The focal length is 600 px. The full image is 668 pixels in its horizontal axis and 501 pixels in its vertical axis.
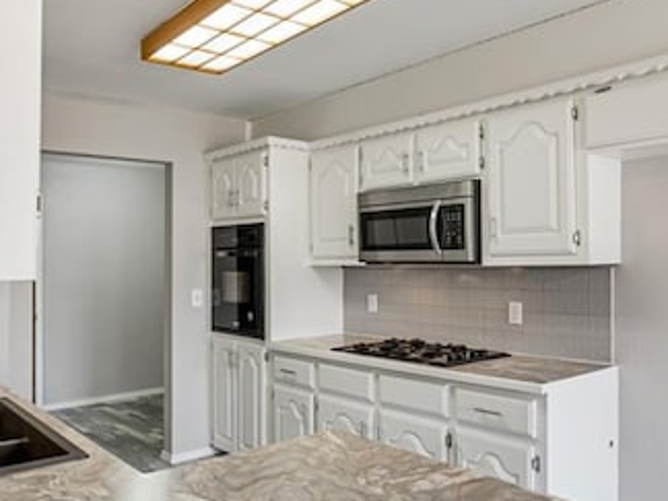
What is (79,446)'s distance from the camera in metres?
1.42

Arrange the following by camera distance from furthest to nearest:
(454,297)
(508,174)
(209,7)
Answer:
(454,297) → (508,174) → (209,7)

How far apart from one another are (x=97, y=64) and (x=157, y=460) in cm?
261

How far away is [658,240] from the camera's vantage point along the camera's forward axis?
260 cm

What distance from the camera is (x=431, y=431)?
2718 mm

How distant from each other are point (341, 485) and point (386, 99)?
9.13ft

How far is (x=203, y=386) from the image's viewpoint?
412cm

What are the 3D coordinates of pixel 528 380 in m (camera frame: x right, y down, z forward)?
(0.75, 0.51, 2.43)

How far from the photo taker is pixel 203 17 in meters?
2.39

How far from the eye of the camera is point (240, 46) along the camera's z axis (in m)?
2.78

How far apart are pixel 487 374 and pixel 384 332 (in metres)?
1.18

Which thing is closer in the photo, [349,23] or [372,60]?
[349,23]

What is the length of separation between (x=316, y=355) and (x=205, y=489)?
211 centimetres

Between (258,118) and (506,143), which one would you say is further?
(258,118)

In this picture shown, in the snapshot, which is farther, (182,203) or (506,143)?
(182,203)

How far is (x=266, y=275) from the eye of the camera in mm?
3634

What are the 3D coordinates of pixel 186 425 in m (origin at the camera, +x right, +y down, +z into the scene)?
(-1.02, 1.20, 4.01)

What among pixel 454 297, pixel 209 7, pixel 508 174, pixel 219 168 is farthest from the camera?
pixel 219 168

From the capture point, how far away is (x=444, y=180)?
302cm

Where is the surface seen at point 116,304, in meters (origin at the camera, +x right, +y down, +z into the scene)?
(-2.12, 0.52, 5.64)

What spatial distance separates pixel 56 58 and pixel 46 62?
9 cm

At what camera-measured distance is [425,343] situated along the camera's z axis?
3.37 metres

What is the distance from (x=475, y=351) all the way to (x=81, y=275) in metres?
3.81
